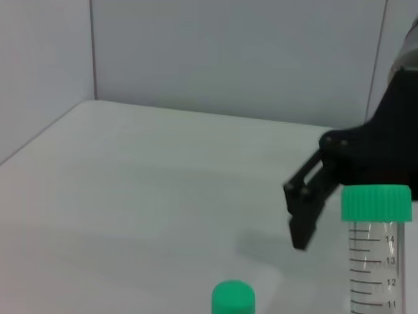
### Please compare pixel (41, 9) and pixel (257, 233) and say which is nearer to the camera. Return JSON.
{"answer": "pixel (257, 233)"}

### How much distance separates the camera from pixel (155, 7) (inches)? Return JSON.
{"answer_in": 29.2}

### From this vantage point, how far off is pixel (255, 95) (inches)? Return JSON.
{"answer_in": 30.5}

